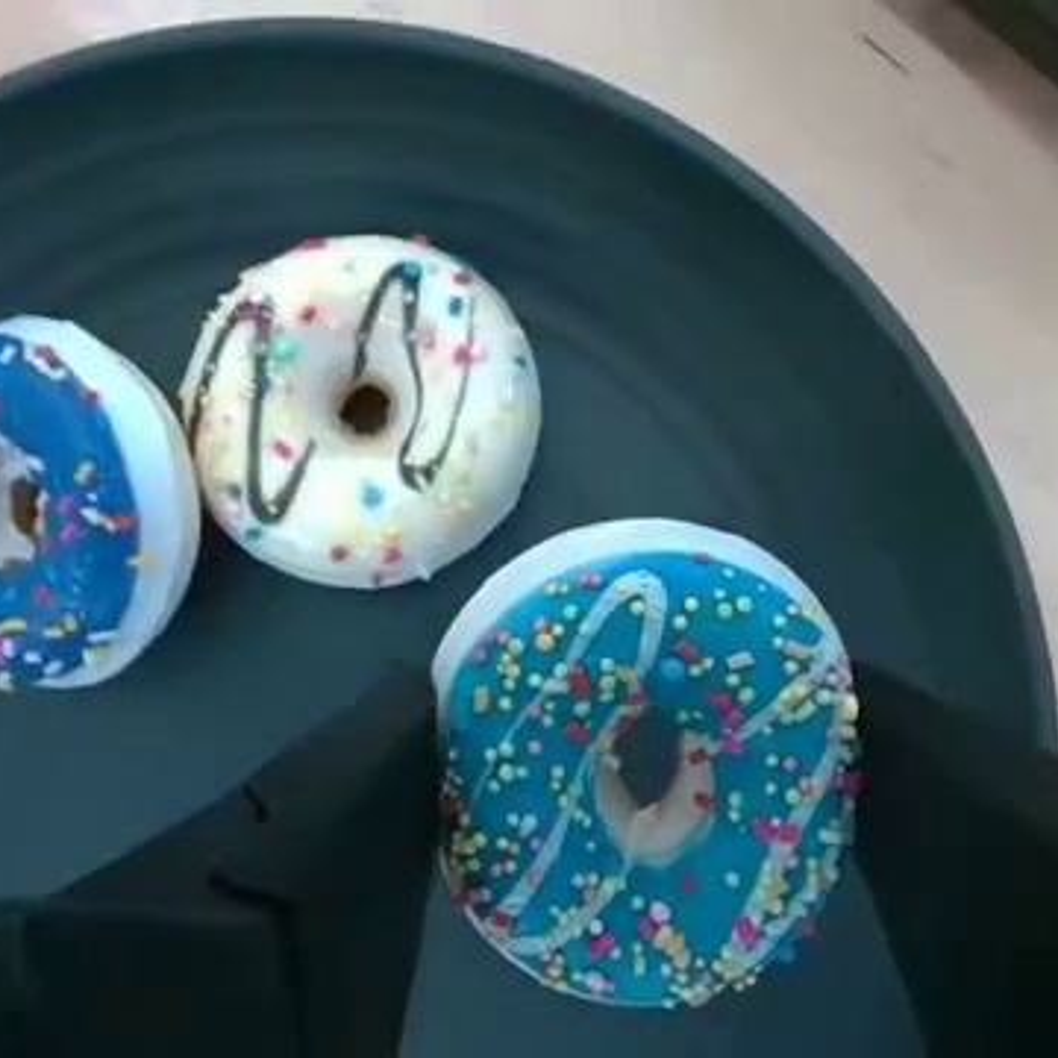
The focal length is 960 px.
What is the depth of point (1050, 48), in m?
0.146
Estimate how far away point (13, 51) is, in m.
0.154
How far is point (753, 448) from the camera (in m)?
0.132
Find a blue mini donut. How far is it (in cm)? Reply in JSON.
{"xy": [645, 900], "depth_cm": 9.4}
